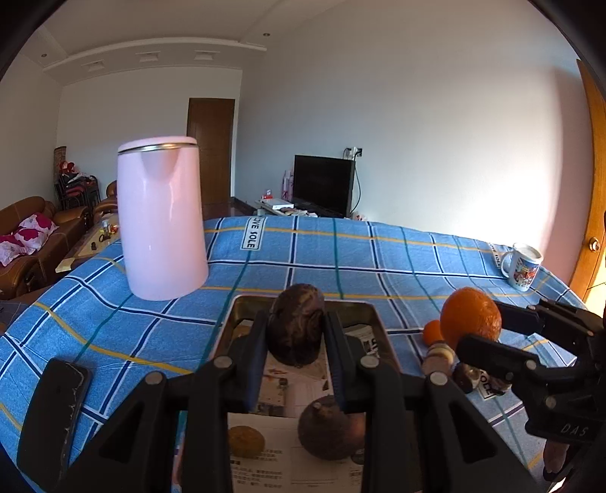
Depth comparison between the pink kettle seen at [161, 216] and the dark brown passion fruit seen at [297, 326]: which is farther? the pink kettle
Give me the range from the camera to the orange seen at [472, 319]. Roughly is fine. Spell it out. ten centimetres
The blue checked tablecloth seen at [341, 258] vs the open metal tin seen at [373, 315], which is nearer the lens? the open metal tin
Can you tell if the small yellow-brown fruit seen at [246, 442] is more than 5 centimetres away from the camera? yep
